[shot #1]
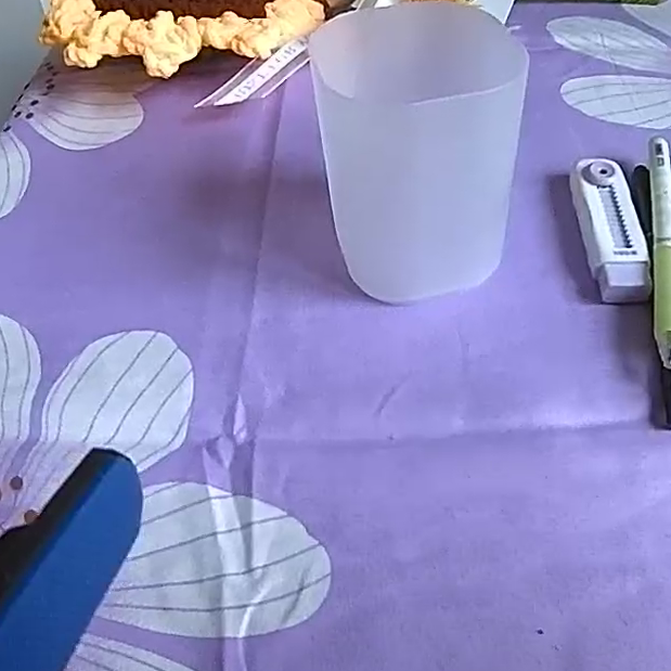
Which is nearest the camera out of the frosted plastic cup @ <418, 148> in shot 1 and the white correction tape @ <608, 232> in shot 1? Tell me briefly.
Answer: Should be the frosted plastic cup.
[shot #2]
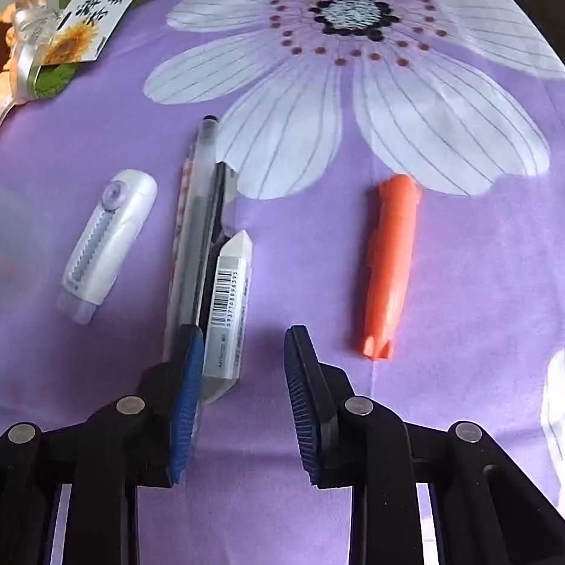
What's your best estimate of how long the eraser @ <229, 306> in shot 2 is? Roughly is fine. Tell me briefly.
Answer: around 6 cm
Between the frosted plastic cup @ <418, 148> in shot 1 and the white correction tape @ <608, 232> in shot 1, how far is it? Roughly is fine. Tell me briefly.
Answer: About 10 cm apart.
